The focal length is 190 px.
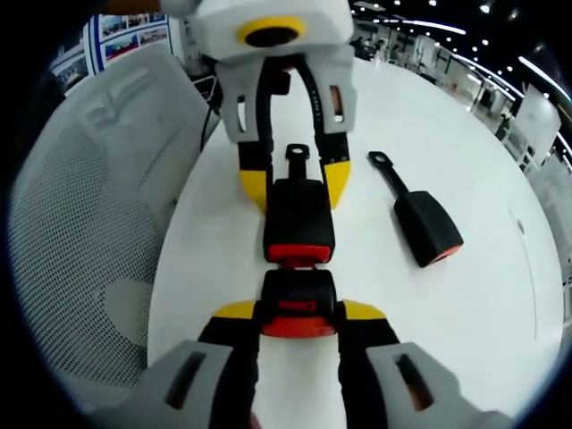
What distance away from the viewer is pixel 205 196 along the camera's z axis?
0.591 feet

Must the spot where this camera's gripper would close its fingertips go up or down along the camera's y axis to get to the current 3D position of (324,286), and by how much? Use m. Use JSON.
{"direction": "up", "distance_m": 0.019}

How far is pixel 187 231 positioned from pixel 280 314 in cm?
11.5

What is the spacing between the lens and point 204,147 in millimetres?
227

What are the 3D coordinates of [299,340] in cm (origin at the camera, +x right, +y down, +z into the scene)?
(0.6, 8.5, 11.3)

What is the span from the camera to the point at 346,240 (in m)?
0.156

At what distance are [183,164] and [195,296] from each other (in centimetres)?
17.5

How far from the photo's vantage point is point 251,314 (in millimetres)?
86

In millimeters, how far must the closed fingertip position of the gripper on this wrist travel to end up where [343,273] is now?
44

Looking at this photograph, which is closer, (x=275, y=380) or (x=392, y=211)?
(x=275, y=380)

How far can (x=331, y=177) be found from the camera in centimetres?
13.7

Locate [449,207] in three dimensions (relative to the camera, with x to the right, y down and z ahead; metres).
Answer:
(0.202, -0.015, 0.181)

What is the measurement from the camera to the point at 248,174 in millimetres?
138

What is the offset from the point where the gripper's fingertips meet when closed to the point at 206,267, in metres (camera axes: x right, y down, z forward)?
(-0.073, -0.022, 0.015)

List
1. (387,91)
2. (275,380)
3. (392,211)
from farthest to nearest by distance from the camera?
(387,91) > (392,211) > (275,380)

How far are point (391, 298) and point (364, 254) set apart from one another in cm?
4.4

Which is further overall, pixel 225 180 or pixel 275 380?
pixel 225 180

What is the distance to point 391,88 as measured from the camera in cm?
44.8

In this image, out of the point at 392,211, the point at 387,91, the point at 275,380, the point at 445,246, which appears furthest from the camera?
the point at 387,91

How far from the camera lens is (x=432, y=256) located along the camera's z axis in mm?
124

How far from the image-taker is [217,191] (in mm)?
183

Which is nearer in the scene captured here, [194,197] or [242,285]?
[242,285]

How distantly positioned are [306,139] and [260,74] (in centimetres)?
14.4

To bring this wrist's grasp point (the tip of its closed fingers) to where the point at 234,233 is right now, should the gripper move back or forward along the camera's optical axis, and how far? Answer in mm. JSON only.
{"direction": "forward", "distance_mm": 32}

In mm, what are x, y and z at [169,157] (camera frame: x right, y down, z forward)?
(-156, -78, 196)

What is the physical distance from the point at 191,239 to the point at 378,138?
0.924 ft

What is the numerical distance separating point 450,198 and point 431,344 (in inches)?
7.37
